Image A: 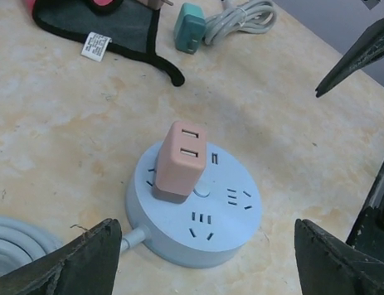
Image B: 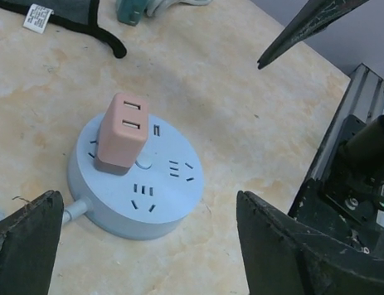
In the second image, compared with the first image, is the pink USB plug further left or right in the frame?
left
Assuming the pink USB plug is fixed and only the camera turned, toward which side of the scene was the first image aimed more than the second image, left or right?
left
